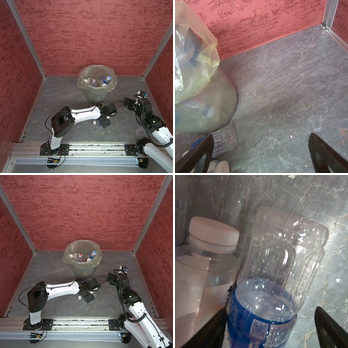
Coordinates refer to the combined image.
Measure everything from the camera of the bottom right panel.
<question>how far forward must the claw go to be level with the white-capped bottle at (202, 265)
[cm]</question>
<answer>0.8 cm.</answer>
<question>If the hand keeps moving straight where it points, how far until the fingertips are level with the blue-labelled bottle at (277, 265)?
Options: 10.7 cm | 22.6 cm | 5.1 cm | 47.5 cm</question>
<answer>5.1 cm</answer>
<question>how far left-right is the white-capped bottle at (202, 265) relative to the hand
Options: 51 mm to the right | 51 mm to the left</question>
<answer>51 mm to the left</answer>
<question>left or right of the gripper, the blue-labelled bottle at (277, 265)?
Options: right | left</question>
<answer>right</answer>
